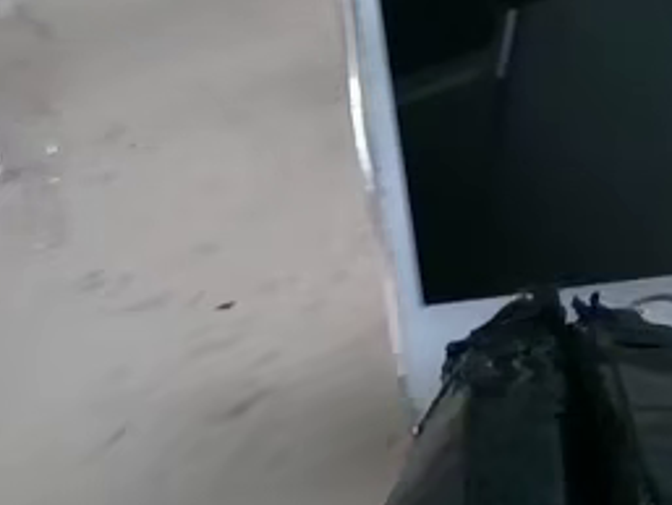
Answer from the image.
From the look of it, point (607,304) is twelve centimetres from the camera.
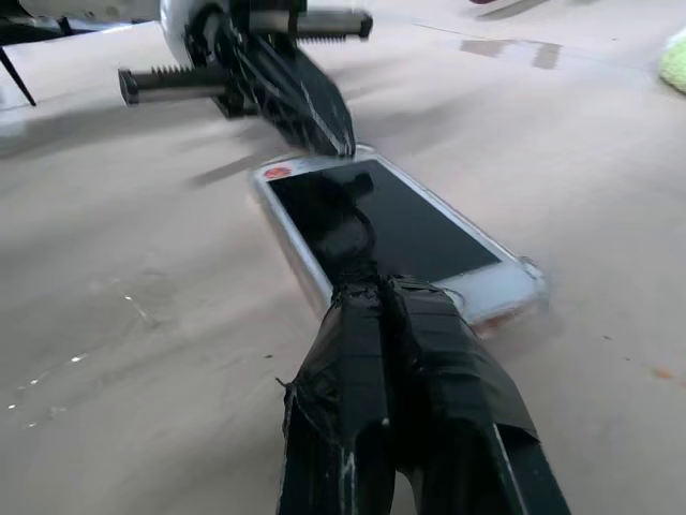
From the look of it, point (609,416) is ten centimetres from the camera.
